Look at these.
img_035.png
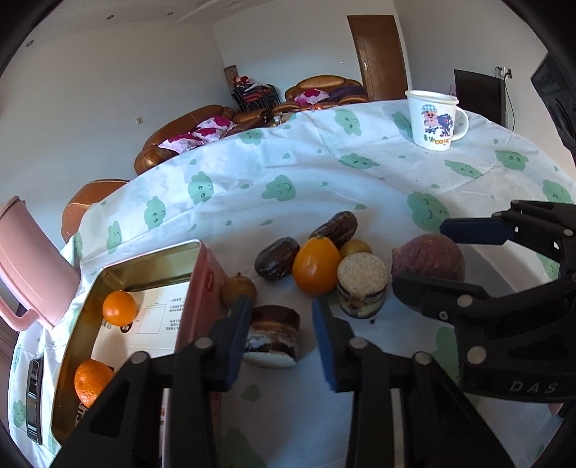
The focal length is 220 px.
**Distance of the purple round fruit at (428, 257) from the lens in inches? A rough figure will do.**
The estimated depth of the purple round fruit at (428, 257) from the camera is 4 in.

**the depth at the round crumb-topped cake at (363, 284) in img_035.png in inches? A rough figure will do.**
The depth of the round crumb-topped cake at (363, 284) in img_035.png is 5 in.

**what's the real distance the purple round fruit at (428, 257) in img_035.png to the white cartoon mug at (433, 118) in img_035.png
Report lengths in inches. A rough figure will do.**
Straight-line distance, the purple round fruit at (428, 257) in img_035.png to the white cartoon mug at (433, 118) in img_035.png: 12 in.

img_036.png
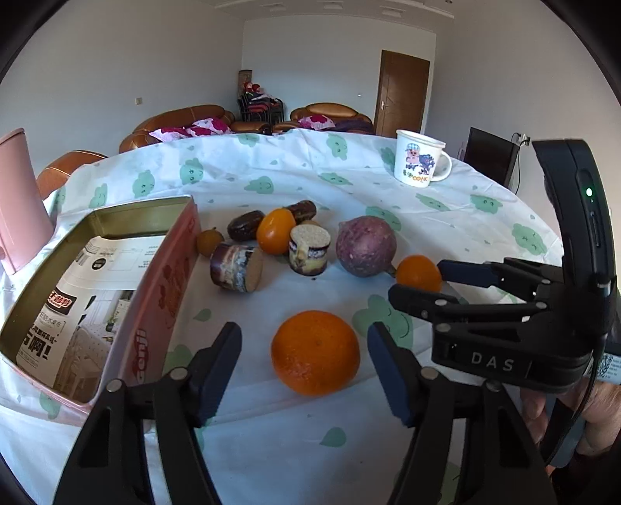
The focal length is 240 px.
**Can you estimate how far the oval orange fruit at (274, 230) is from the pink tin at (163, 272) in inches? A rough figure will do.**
The pink tin at (163, 272) and the oval orange fruit at (274, 230) sit about 4 in from each other.

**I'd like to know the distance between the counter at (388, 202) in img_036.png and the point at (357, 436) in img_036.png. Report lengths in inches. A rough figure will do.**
A string stretched from the counter at (388, 202) in img_036.png to the point at (357, 436) in img_036.png would measure 12 in.

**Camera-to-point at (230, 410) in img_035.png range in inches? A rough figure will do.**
From the lens, the point at (230, 410) in img_035.png is about 4 in away.

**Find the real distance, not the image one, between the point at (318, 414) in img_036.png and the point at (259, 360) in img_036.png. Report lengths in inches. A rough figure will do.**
The actual distance between the point at (318, 414) in img_036.png and the point at (259, 360) in img_036.png is close to 2 in.

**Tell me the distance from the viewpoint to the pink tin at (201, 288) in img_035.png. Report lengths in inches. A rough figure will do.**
From where the picture was taken, the pink tin at (201, 288) in img_035.png is about 5 in away.

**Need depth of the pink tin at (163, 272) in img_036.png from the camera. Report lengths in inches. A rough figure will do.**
Seen from the camera, the pink tin at (163, 272) in img_036.png lies at a depth of 5 in.

